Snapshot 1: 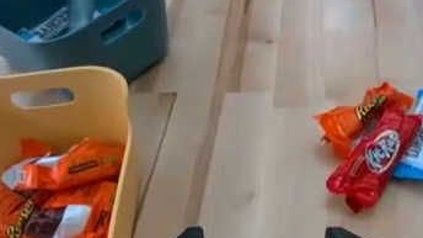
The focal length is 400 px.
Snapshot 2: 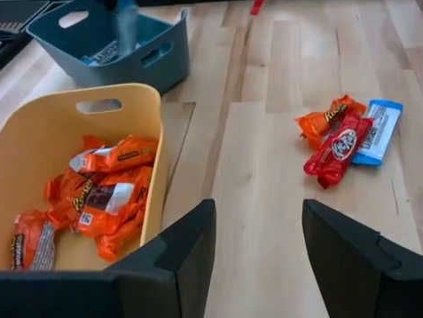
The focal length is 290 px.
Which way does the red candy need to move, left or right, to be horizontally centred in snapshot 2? Left
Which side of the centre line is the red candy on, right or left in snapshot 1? Right
